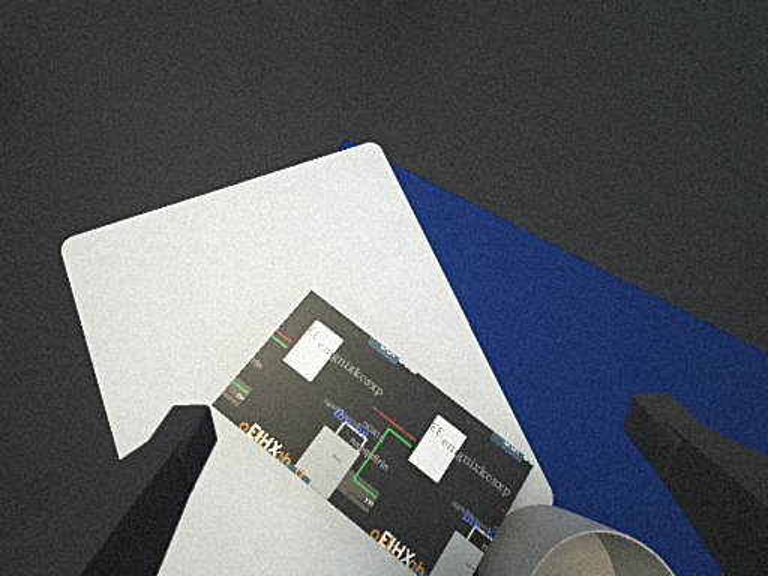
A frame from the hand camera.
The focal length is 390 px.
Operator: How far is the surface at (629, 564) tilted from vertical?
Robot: about 3 deg
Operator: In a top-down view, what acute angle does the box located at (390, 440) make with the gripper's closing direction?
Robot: about 38 deg
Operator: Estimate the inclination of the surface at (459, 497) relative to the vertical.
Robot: about 90 deg
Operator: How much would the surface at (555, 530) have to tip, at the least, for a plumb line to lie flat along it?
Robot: about 1 deg
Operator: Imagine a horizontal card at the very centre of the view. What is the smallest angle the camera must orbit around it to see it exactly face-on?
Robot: about 17 deg
